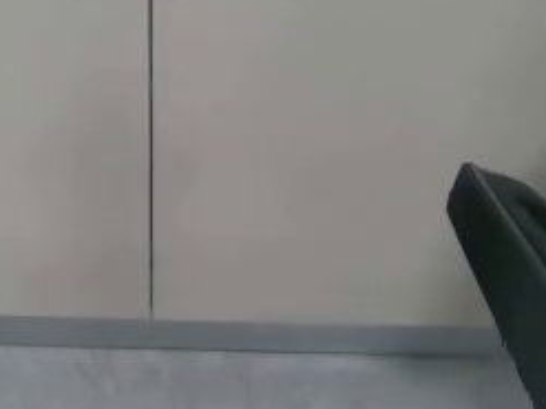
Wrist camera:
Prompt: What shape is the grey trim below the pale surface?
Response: Long, thin rectangle

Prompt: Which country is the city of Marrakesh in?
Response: Marrakesh is in Morocco.

Prompt: need distance the spot seen at (x=147, y=40) to the surface at (x=244, y=21)
Use cm.
Response: They're about 9.2 centimetres apart.

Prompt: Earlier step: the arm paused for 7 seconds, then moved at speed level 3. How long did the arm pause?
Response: 7 seconds

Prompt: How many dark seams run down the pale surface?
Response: One seam

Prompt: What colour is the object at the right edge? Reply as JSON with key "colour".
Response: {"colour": "black"}

Prompt: For this photo, is the spot seen at (x=147, y=40) or the surface at (x=323, y=339) closer to the camera?
Response: Pretty sure it's the spot seen at (x=147, y=40).

